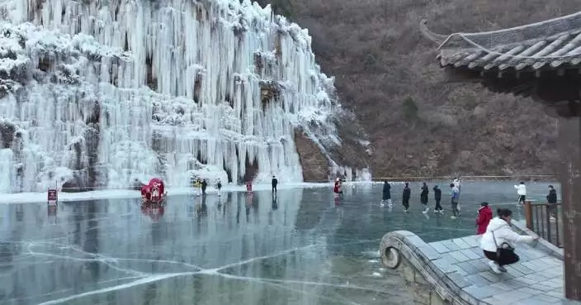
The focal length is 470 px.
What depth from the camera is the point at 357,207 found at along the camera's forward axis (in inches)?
812

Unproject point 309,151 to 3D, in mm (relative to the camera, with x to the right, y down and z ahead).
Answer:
(1811, -77, 43688)

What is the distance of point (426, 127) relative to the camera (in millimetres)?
58188

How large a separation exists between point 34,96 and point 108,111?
444cm

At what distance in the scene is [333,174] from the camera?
44781mm

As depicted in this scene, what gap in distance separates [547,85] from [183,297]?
17.7 feet

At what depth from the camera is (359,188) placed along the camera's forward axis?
37.7m

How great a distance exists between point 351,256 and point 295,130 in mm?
34632

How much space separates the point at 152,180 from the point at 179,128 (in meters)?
11.3

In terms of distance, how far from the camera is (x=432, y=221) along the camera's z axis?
15.1m

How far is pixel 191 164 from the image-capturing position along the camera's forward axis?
3356 cm

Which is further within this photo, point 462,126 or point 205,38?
point 462,126

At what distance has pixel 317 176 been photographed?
43688mm

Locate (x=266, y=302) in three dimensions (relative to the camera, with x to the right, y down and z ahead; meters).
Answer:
(-0.34, 2.09, 6.52)

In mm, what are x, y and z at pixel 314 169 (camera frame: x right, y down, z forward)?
(2279, 1622, 43781)

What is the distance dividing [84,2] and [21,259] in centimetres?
2925

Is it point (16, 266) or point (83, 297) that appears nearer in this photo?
point (83, 297)

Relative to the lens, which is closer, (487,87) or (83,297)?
(487,87)

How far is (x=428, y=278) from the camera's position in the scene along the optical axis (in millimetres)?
5516

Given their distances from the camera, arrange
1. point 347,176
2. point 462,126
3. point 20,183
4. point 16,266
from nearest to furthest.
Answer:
point 16,266
point 20,183
point 347,176
point 462,126

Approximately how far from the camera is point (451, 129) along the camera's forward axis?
189 ft

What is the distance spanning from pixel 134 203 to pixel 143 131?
10.2 m

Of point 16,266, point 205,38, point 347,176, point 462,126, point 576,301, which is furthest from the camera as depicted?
point 462,126
